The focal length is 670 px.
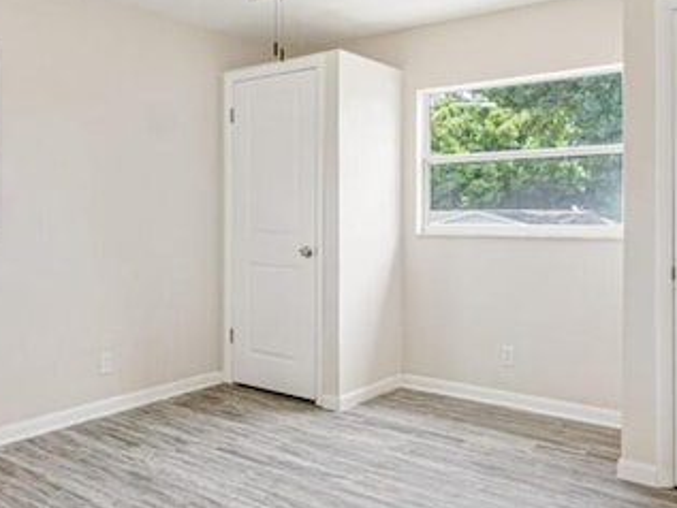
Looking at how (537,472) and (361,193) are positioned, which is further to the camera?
(361,193)

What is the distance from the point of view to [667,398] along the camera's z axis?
119 inches

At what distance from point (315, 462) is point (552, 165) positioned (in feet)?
7.50

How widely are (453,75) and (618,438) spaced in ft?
7.91

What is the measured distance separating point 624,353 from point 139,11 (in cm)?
336

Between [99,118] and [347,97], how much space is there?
4.95ft

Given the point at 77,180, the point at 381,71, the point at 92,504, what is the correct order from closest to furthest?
1. the point at 92,504
2. the point at 77,180
3. the point at 381,71

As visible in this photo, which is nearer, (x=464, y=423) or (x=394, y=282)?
(x=464, y=423)

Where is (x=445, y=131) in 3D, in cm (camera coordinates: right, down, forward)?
(72, -85, 458)

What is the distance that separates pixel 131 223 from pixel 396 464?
2138mm

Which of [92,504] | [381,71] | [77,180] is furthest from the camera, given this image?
[381,71]

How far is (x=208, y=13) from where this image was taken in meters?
4.22

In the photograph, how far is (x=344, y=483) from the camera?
10.0ft

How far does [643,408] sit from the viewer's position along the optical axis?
10.2ft

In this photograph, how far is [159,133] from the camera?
425 cm

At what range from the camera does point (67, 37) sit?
3675 millimetres

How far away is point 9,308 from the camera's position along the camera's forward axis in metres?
3.48

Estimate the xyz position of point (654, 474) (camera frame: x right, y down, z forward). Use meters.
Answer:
(1.40, 0.98, 3.06)

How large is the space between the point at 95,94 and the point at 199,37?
39.3 inches

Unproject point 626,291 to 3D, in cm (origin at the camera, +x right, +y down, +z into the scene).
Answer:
(132, 17, 313)

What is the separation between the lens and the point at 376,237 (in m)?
4.47

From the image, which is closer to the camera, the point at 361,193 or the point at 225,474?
the point at 225,474

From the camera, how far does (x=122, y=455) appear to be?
3314mm
